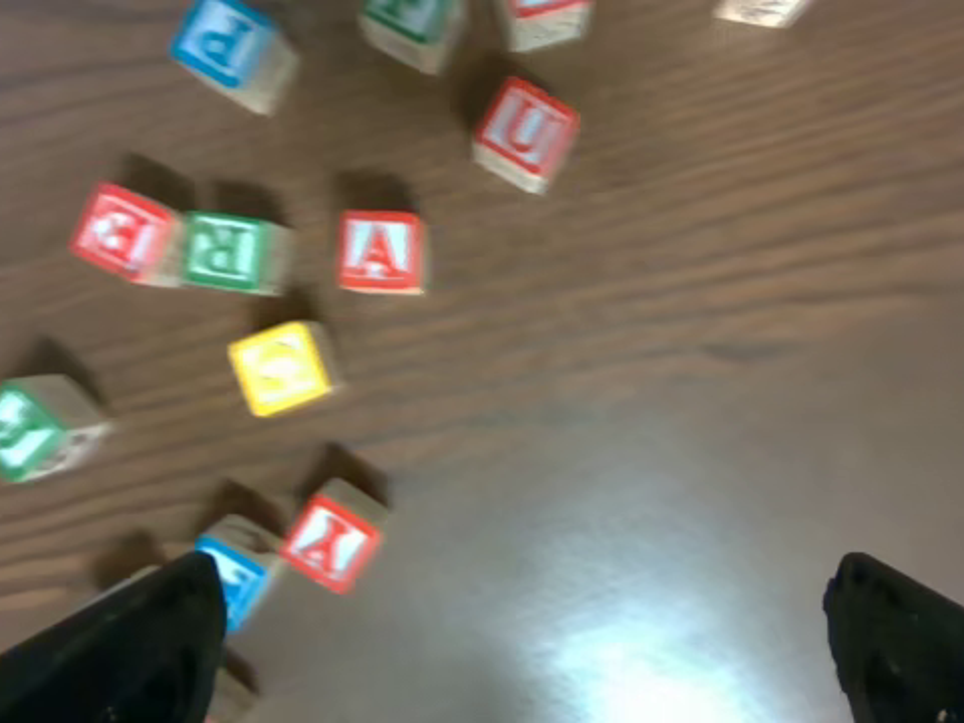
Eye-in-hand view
If the hand keeps moving straight where it points, how far until the fingertips are level with the cube at (37, 430)? Answer in a sentence.
Ignoring sideways offset, the cube at (37, 430) is ahead of the fingertips along the gripper's pointing direction by 139 millimeters.
To point the jaws dead-on at the red-lettered block at (129, 227), how much should they move horizontally and vertically in the gripper frame? Answer in a sentence.
To center the red-lettered block at (129, 227) on the tool axis, the gripper moves 148 millimeters left and 10 millimeters up.
Is the gripper currently to the right of the cube at (37, 430), so that it must move left? Answer yes or no.
yes
what's the forward distance to the red-lettered block at (129, 227) from the fingertips along the gripper's axis
Answer in a sentence.
Projected onto the approach axis, the distance from the fingertips to the red-lettered block at (129, 227) comes to 172 millimeters.
